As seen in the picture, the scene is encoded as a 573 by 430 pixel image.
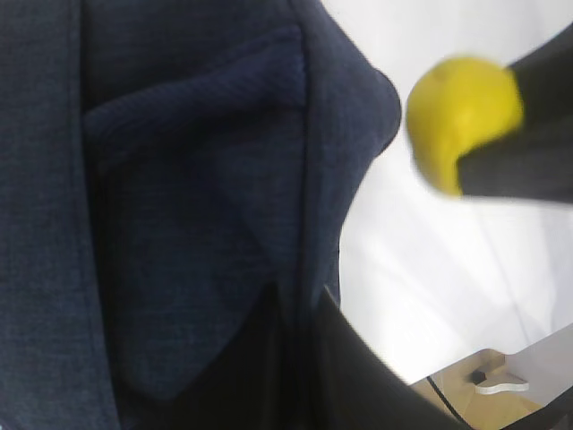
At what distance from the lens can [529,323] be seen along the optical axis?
540 millimetres

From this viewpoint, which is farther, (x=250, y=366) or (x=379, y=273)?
(x=379, y=273)

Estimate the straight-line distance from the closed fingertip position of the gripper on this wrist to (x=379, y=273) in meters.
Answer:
0.312

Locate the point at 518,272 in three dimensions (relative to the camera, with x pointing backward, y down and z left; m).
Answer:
(-0.526, 0.086, -0.275)

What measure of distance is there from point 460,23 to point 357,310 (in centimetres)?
31.4

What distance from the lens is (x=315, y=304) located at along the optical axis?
10.1cm

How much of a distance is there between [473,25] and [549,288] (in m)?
0.335

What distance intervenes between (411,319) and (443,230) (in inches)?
3.84

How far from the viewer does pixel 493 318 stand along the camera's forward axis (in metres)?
0.505

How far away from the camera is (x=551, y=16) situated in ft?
1.770

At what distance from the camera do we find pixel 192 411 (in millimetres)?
65

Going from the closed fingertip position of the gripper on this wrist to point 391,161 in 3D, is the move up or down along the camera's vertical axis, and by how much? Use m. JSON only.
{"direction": "up", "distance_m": 0.069}

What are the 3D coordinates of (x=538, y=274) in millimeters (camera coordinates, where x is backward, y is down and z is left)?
(-546, 91, -309)

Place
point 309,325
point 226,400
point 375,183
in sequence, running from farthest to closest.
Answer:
1. point 375,183
2. point 309,325
3. point 226,400

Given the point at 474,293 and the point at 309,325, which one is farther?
the point at 474,293

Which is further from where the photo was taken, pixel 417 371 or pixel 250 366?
pixel 417 371

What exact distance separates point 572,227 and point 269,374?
62.7cm

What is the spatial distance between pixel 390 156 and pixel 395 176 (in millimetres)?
21

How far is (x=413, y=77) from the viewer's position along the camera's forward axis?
0.432 meters

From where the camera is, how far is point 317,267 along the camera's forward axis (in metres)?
0.101

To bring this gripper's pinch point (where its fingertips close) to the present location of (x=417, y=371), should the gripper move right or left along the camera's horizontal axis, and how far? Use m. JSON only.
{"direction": "right", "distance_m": 0.130}

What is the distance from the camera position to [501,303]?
512 mm

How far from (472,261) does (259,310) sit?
0.439 meters

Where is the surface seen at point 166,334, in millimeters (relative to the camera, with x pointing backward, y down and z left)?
(-114, 35, 31)

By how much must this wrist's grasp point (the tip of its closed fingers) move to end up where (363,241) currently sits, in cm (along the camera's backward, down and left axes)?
(-28.6, 0.6, -6.8)

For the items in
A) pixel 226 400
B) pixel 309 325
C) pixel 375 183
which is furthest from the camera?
pixel 375 183

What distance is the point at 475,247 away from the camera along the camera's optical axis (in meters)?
0.486
